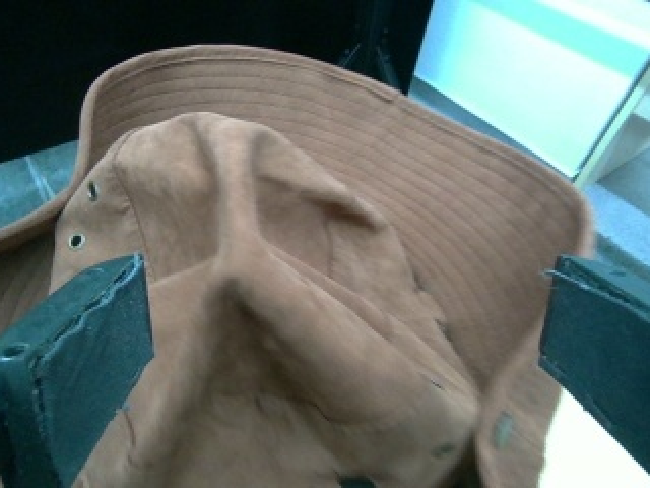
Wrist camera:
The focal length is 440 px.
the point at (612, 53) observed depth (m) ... 1.2
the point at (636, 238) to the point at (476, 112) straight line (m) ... 0.6
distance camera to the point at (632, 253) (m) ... 1.4
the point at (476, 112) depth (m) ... 1.5
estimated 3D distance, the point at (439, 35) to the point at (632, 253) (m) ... 0.9
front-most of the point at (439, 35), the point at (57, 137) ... point at (57, 137)
